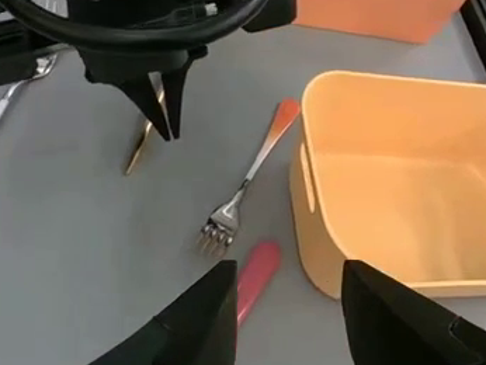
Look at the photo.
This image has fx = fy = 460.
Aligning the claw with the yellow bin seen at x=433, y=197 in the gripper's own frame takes 128 mm to the right and 64 mm down.
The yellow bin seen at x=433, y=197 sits 289 mm from the gripper's fingertips.
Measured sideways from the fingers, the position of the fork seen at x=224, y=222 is 36 mm to the left.
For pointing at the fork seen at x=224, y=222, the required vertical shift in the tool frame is down.
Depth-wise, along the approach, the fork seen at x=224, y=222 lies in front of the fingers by 195 mm.
